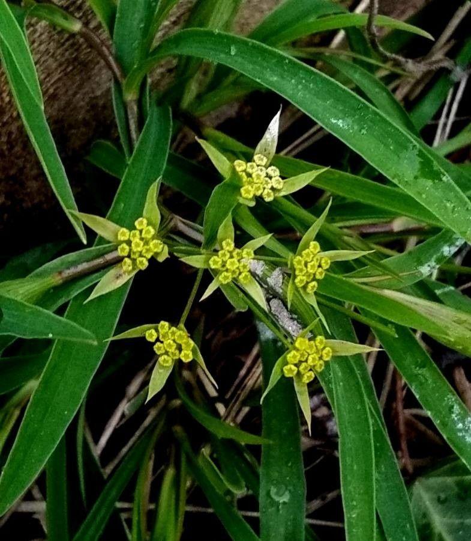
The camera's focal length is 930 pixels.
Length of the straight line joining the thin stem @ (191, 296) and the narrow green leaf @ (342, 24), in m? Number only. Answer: 0.056
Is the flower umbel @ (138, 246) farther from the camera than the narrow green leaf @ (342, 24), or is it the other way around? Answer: narrow green leaf
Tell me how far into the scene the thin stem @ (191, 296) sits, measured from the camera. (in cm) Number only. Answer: 12.6
